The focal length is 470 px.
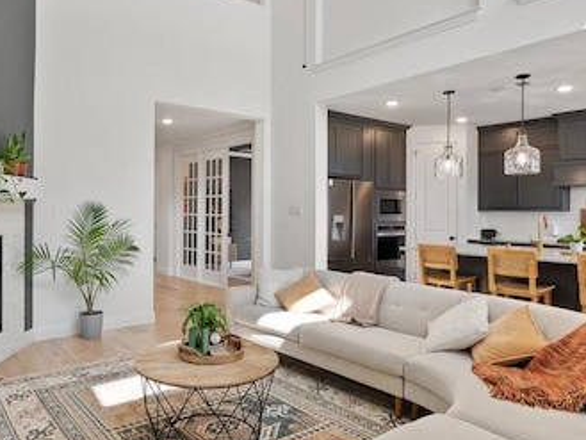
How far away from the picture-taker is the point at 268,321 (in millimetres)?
3789

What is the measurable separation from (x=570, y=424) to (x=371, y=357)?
1.16 m

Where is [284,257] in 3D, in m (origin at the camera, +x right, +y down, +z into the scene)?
(-0.15, 0.48, 6.04)

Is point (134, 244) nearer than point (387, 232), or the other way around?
point (134, 244)

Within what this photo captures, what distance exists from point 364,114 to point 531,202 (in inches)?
107

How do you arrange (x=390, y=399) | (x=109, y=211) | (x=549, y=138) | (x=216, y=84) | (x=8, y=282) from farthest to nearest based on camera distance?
(x=549, y=138), (x=216, y=84), (x=109, y=211), (x=8, y=282), (x=390, y=399)

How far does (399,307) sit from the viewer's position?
3.59 m

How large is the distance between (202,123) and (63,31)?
259 cm

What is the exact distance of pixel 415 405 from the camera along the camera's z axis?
300 centimetres

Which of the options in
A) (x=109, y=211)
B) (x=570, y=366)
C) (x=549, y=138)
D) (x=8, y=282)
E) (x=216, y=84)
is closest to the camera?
(x=570, y=366)

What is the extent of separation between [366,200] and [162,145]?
14.6ft

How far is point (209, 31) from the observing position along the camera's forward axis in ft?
18.2

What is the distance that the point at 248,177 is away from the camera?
9.32 m

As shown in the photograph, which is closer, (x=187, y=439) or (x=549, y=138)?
(x=187, y=439)

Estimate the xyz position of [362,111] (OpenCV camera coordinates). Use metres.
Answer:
(0.82, -1.36, 5.93)

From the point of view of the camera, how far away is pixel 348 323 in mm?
3659

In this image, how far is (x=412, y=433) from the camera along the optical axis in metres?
1.90

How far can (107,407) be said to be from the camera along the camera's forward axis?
9.64 feet

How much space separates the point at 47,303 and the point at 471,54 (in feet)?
14.7

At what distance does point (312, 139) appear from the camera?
5612 millimetres

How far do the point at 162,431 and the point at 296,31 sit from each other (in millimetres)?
4812

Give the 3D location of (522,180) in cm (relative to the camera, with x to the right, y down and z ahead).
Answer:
(316, -56, 693)
